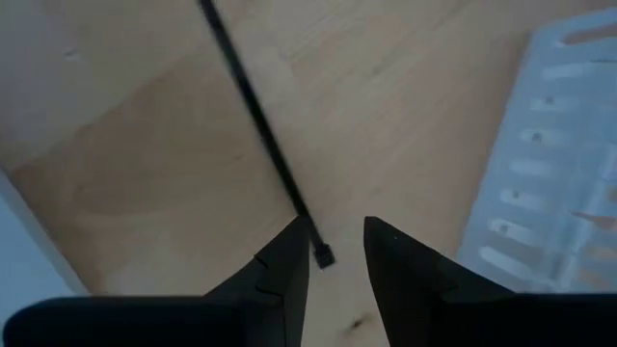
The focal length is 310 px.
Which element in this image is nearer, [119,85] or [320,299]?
[119,85]

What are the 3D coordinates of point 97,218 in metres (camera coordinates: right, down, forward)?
(-0.071, 0.014, 0.103)

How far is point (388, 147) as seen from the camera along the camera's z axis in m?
0.136

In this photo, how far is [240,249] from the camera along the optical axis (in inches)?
4.80

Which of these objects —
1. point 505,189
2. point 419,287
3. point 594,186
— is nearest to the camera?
point 419,287

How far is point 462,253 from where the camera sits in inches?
6.35

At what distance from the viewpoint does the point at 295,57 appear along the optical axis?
115mm

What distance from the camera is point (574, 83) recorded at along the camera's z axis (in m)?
0.134

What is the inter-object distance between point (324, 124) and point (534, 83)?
109 millimetres

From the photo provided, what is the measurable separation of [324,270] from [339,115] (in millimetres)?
67

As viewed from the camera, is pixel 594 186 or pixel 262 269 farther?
pixel 594 186

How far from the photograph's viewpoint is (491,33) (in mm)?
143

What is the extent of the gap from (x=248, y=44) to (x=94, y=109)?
0.054 meters

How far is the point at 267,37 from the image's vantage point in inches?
4.36

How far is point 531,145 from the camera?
0.145 m

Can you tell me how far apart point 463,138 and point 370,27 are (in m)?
0.069

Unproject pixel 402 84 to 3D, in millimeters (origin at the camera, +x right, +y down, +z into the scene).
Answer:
(39, -39, 133)

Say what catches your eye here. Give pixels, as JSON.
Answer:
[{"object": "straight black zip tie", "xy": [260, 125]}]
